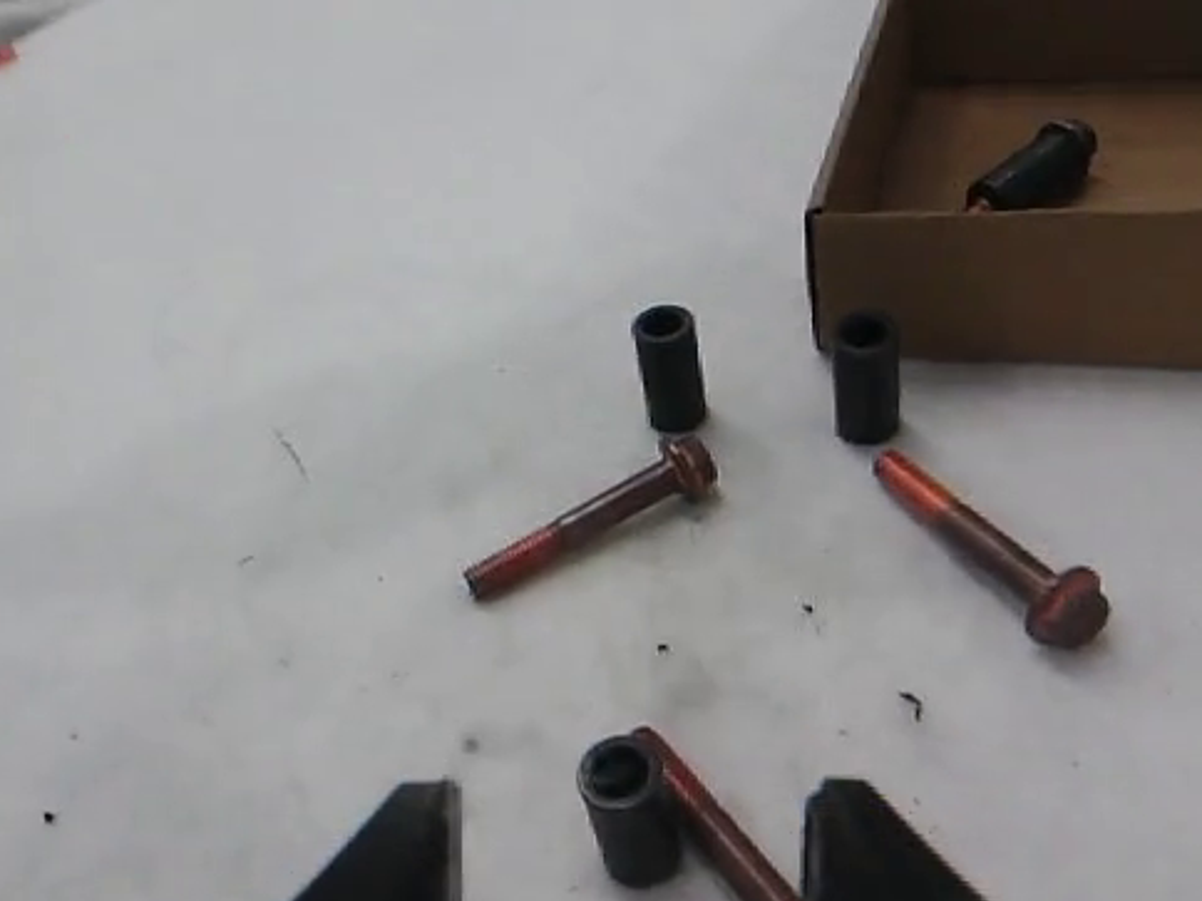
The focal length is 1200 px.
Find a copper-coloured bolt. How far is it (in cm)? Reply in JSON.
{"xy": [686, 470], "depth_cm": 31.0}
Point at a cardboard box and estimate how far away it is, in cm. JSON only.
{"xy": [1170, 274], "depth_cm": 30.4}
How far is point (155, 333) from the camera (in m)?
0.405
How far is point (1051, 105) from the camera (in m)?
0.410
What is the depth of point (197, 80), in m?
0.521
